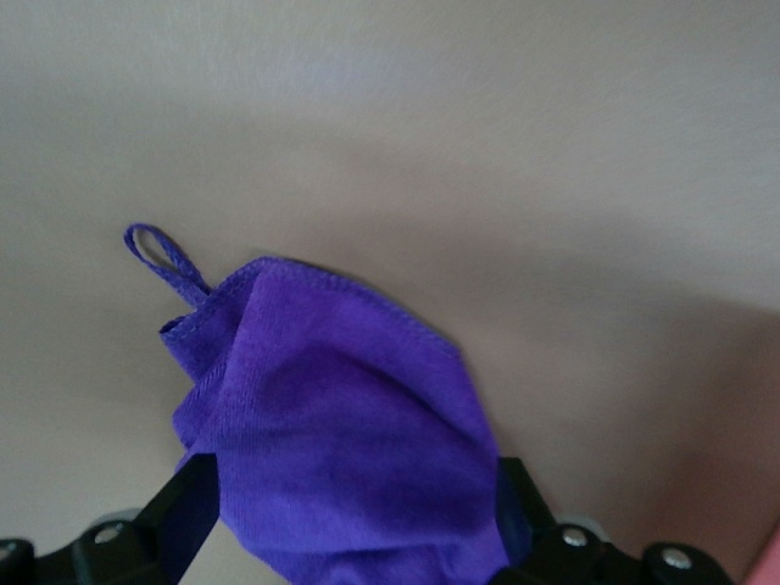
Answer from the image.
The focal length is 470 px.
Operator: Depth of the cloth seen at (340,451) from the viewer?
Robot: ~7 inches
